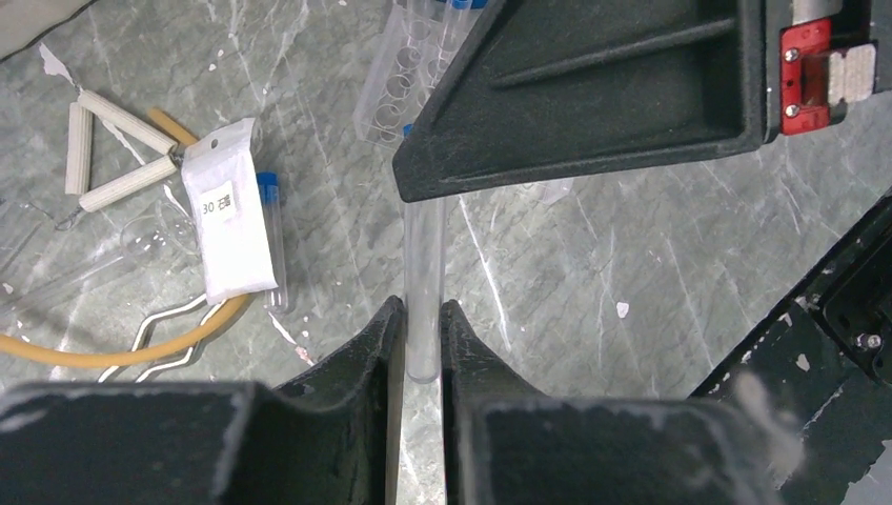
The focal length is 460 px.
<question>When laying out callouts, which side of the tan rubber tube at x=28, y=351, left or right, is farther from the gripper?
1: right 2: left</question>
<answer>2</answer>
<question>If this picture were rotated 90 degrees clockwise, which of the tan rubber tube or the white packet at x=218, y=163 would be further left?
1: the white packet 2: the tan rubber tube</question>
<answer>2</answer>
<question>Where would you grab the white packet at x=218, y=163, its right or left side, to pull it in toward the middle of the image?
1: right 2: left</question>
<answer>1</answer>
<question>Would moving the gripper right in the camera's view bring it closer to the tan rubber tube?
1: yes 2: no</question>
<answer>2</answer>
